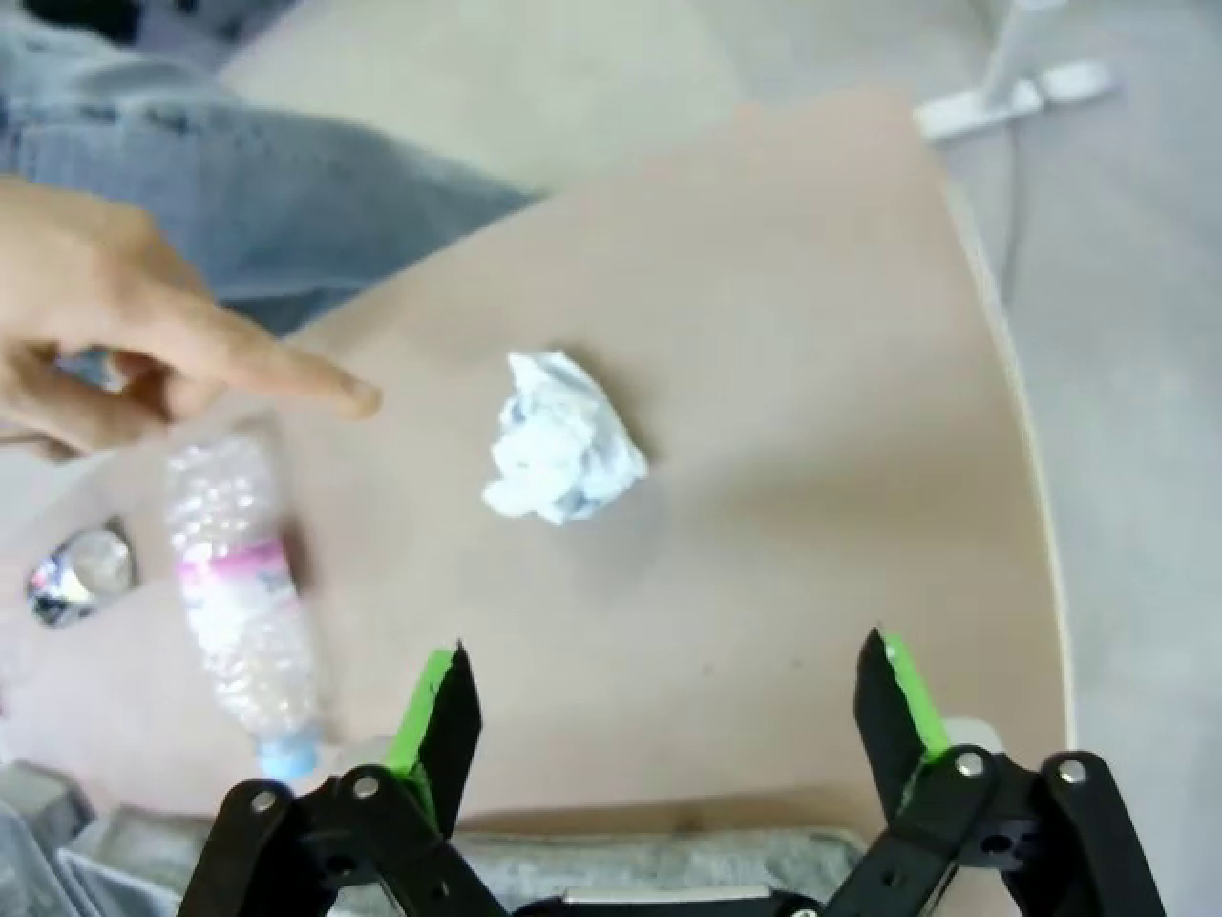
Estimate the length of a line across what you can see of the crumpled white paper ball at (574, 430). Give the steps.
True size ~ 5.0 cm
Opposite edges: (556, 524), (586, 374)
Size in pixels = sqrt((586 - 556)**2 + (524 - 374)**2) = 153 px
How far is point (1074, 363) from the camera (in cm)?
87.2
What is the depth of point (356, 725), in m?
0.320
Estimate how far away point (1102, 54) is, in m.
0.755
